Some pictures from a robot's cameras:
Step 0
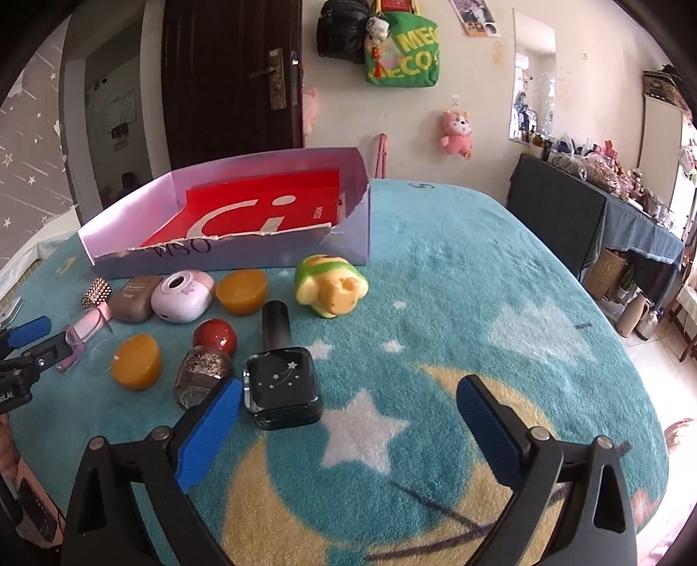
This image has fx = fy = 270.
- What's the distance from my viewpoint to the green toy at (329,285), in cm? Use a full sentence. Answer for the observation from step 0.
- Seen from the camera, the green toy at (329,285) lies at a depth of 14.9 cm.
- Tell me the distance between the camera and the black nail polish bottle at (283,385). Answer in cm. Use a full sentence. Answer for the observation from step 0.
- The camera sees the black nail polish bottle at (283,385) at a depth of 10.9 cm.
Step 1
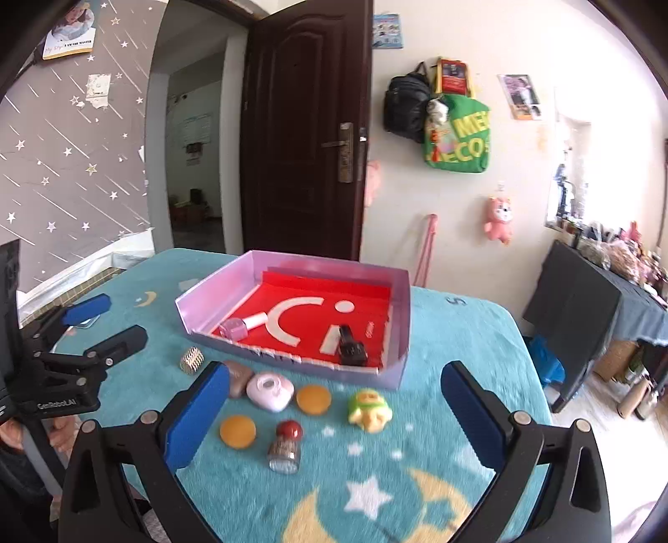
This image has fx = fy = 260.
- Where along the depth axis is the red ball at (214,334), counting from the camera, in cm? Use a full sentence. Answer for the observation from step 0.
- The camera is separated from the red ball at (214,334) by 12.9 cm.
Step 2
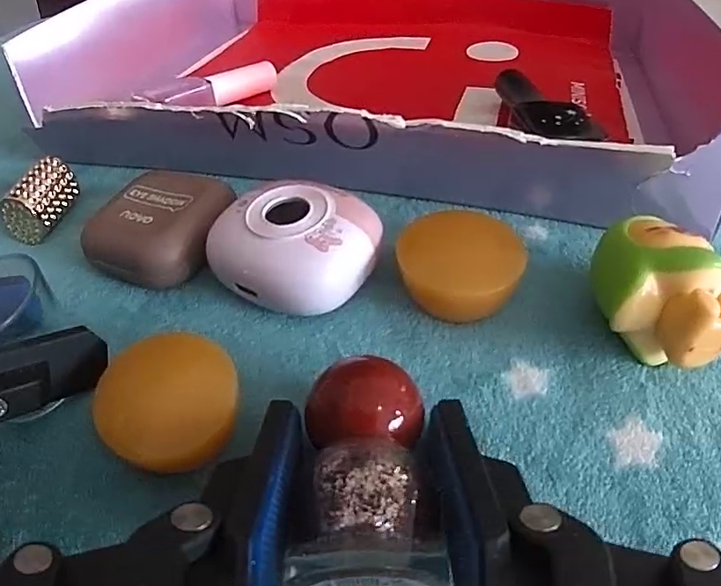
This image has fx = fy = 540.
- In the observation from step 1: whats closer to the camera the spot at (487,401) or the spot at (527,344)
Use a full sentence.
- Between the spot at (487,401) and the spot at (527,344), the lens is nearest to the spot at (487,401).
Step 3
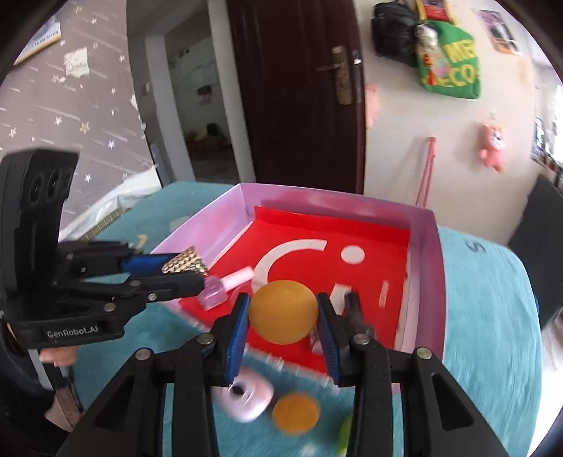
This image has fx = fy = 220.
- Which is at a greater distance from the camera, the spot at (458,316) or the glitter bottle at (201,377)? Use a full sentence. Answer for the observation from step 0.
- When the spot at (458,316) and the glitter bottle at (201,377) are compared by camera distance, the farther is the spot at (458,316).
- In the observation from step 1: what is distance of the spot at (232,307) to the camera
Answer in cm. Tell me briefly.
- The spot at (232,307) is at a depth of 42.9 cm.
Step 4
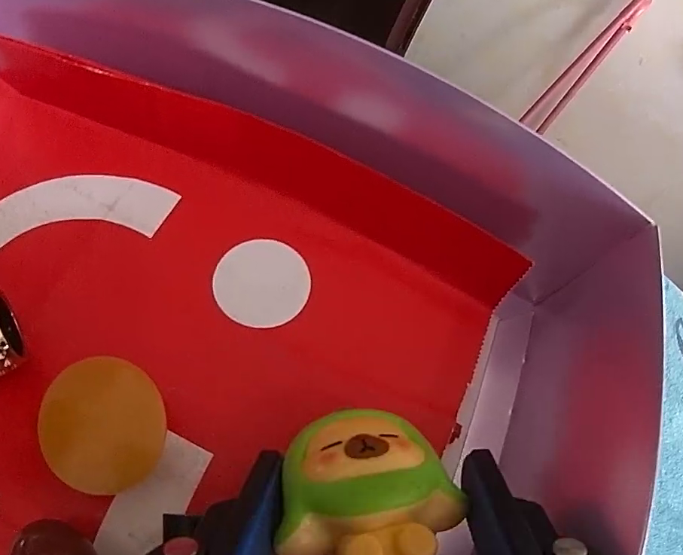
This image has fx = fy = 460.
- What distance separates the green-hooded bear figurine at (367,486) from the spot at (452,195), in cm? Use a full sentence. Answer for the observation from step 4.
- As the crow flies, the green-hooded bear figurine at (367,486) to the spot at (452,195) is 9.5 cm.
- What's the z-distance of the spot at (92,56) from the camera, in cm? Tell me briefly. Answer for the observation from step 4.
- The depth of the spot at (92,56) is 15.0 cm.
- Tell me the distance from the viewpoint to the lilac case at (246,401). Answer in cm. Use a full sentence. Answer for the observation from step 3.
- The range from the camera to the lilac case at (246,401) is 13.9 cm.
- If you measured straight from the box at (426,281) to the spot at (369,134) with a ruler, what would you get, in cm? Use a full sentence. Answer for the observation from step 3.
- The estimated distance from the spot at (369,134) to the box at (426,281) is 107.2 cm.
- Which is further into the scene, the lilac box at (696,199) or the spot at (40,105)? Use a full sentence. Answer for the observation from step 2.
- Comparing the spot at (40,105) and the lilac box at (696,199), the more distant object is the spot at (40,105).
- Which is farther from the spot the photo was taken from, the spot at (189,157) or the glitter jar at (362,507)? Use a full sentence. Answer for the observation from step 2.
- From the camera's viewpoint, the farther of the spot at (189,157) and the glitter jar at (362,507) is the spot at (189,157).
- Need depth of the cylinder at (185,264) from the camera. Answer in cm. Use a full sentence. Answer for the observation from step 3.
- The distance between the lens and the cylinder at (185,264) is 14.2 cm.
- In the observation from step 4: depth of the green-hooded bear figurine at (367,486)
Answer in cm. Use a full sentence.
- Looking through the camera, the green-hooded bear figurine at (367,486) is about 8.8 cm away.
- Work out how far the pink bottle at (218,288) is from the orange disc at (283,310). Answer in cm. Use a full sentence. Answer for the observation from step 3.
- The actual distance between the pink bottle at (218,288) and the orange disc at (283,310) is close to 15.1 cm.
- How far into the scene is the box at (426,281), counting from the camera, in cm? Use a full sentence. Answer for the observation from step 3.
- The camera sees the box at (426,281) at a depth of 20.2 cm.
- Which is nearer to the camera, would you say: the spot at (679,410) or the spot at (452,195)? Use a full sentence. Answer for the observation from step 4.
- Weighing the spot at (679,410) against the spot at (452,195) for camera distance, the nearer is the spot at (452,195).
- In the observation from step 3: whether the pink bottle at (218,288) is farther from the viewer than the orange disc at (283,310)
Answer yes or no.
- Yes
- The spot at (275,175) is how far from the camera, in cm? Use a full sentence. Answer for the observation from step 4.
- From the lens, the spot at (275,175) is about 15.7 cm away.
